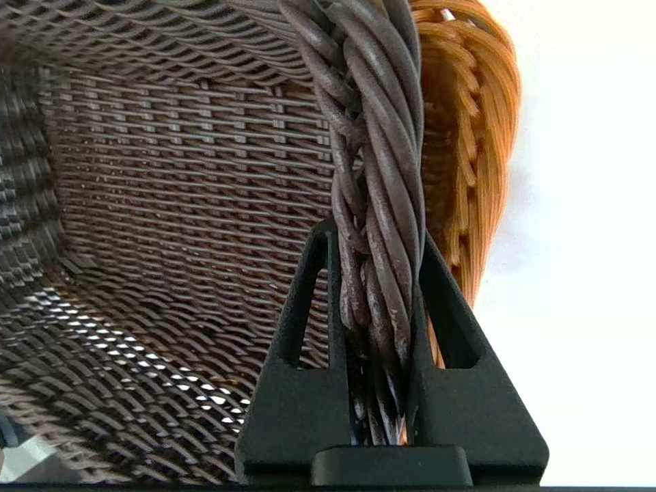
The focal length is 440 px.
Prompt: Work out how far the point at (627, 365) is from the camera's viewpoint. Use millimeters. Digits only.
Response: 226

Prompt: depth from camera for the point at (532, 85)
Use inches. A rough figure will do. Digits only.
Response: 8

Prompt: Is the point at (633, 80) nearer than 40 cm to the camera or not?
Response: Yes.

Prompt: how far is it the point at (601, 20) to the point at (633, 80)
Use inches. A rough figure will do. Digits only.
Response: 1

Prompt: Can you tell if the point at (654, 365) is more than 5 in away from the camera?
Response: Yes.

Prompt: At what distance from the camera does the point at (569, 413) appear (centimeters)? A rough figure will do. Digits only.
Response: 25

